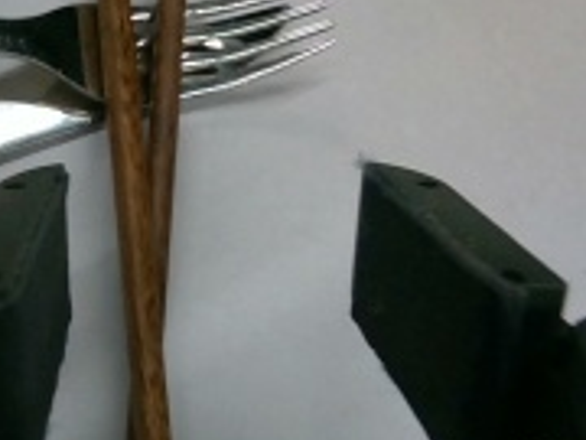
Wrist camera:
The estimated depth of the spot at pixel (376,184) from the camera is 10 cm.
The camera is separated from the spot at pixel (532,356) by 8 cm.
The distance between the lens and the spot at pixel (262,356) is 14 cm.
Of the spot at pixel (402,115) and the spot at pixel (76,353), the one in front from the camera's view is the spot at pixel (76,353).
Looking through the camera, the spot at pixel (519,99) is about 20 cm away.
